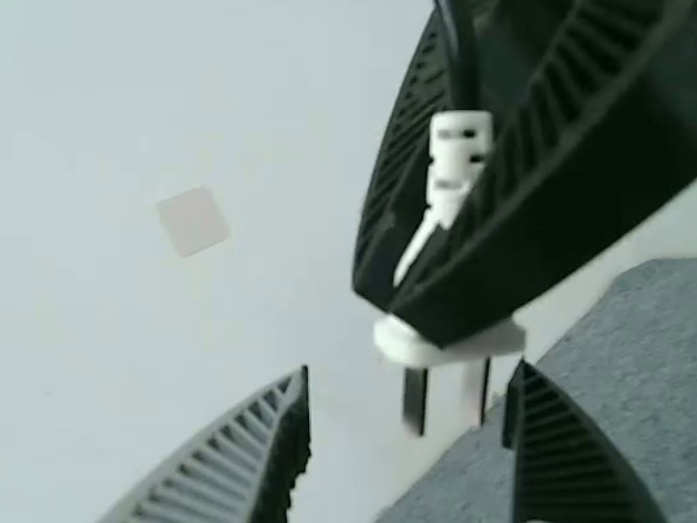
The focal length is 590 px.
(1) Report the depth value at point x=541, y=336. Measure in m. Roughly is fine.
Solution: 0.76 m
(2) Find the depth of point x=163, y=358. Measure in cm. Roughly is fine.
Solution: 54 cm
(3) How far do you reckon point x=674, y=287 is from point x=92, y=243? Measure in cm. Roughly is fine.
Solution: 66 cm
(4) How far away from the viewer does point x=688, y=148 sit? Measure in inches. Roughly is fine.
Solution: 3 in
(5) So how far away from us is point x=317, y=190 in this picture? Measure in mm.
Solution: 640 mm
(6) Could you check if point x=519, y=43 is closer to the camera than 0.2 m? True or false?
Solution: true
